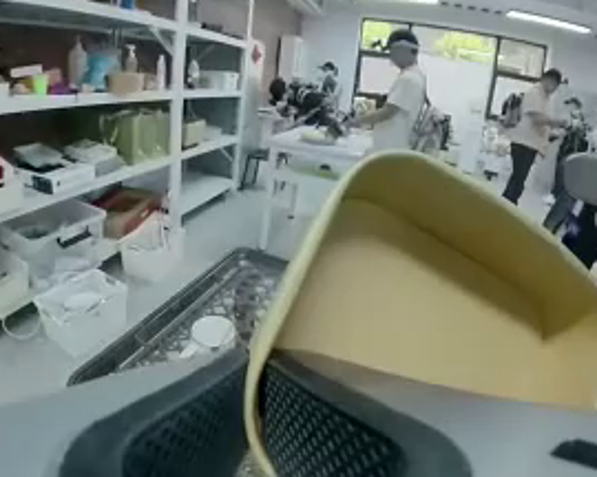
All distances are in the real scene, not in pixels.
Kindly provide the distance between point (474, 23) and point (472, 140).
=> about 2.20 m
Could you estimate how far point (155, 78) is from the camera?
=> about 1.75 m
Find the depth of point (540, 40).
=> about 4.98 m
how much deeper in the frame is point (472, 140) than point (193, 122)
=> about 3.80 m
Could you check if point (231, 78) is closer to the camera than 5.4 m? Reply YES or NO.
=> YES
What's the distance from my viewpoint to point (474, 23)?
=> about 5.14 m
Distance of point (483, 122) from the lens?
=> about 5.77 m
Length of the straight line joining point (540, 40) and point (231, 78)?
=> about 6.16 m
